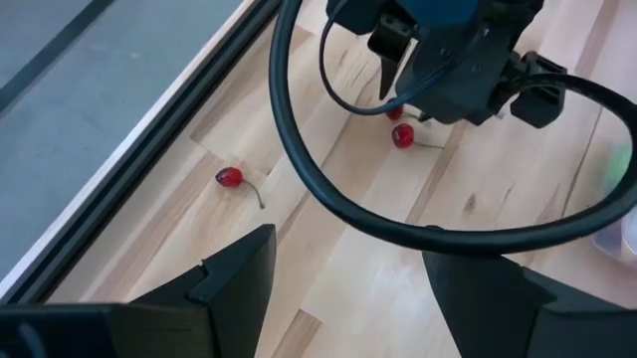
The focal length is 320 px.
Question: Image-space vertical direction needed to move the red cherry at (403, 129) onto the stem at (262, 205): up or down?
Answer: Down.

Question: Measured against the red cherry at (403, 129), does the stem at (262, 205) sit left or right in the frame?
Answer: Left.

